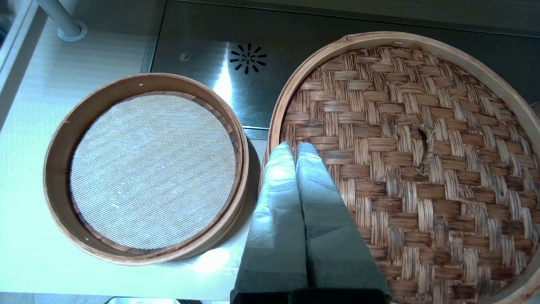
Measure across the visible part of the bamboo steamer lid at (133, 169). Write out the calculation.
Real span ≈ 26.5 cm
Edge pixels: (44, 169), (247, 169)
Apparent span = 247 - 44 = 203 px
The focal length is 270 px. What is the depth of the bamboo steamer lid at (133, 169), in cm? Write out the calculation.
Depth = focal length × real span / apparent span = 270 × 26.5 / 203 = 35.2 cm
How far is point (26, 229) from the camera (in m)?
0.425
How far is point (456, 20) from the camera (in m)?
0.615
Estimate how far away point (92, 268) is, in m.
0.418
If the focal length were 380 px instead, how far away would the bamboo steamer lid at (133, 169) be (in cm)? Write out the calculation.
Depth = focal length × real span / apparent span = 380 × 26.5 / 203 = 49.6 cm
